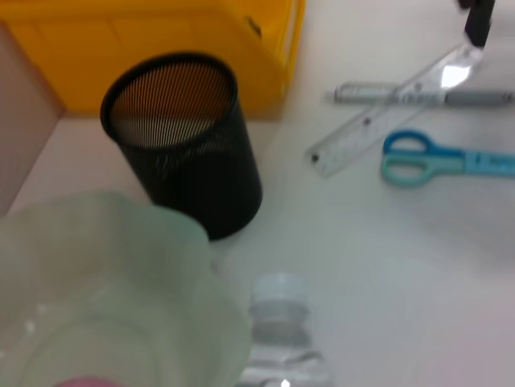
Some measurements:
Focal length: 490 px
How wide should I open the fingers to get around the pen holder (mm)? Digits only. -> 75
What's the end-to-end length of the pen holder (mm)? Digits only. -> 127
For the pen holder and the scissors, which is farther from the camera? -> scissors
